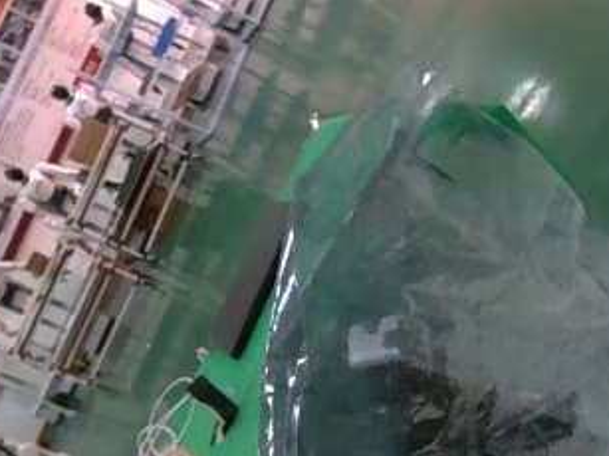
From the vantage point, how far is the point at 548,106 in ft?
7.85

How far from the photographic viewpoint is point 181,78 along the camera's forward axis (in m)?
8.12

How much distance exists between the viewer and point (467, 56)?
311.0cm

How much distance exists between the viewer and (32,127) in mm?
9051

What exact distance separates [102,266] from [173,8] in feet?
9.20

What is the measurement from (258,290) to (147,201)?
6548mm

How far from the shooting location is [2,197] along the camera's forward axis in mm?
8928

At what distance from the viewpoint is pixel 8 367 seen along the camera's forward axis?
7.98 meters

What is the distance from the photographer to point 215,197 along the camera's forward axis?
6588 millimetres

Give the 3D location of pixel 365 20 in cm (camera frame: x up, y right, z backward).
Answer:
(119.1, 34.3, -464.0)

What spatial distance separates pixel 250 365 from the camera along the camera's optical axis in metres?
1.38

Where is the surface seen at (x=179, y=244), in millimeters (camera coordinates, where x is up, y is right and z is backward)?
(-157, -1158, -7119)

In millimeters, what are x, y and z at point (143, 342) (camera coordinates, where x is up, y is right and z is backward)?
(-1007, -1423, -6741)

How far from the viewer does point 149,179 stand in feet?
25.38
